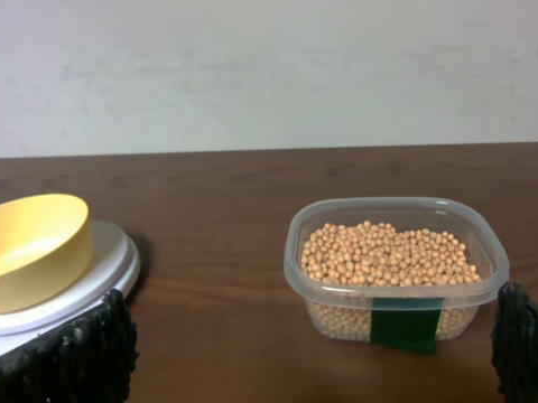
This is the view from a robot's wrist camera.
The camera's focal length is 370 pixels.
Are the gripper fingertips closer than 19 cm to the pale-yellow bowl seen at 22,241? No.
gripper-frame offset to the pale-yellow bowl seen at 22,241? Left by 26.6 cm, down by 10.3 cm, forward by 21.5 cm.
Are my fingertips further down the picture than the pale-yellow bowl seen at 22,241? Yes.
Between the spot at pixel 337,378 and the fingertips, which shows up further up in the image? The fingertips.
